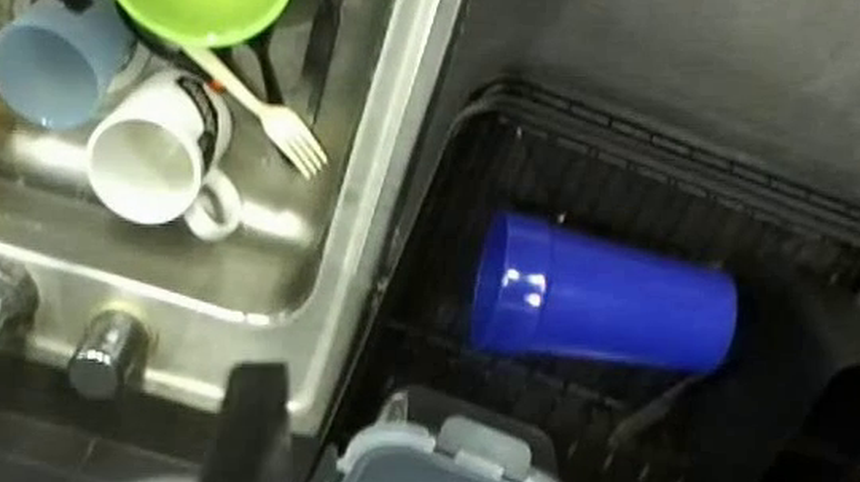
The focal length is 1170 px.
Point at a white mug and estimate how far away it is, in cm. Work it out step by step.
Location: (158, 145)
Endpoints: (148, 78), (170, 221)
Apparent size = √((170 - 148)² + (221 - 78)²) = 145 px
Actual size ≈ 10.5 cm
Distance = focal length × actual size / apparent size = 1170 × 10.5 / 145 = 84.7 cm
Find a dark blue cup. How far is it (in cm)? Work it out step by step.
Location: (590, 299)
Endpoints: (477, 276), (732, 340)
Apparent size = √((732 - 477)² + (340 - 276)²) = 263 px
Actual size ≈ 17.6 cm
Distance = focal length × actual size / apparent size = 1170 × 17.6 / 263 = 78.3 cm
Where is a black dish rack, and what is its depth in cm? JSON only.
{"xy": [547, 156], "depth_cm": 78.3}
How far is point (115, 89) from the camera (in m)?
0.886
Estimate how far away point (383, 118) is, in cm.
77.5
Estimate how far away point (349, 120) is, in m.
0.847
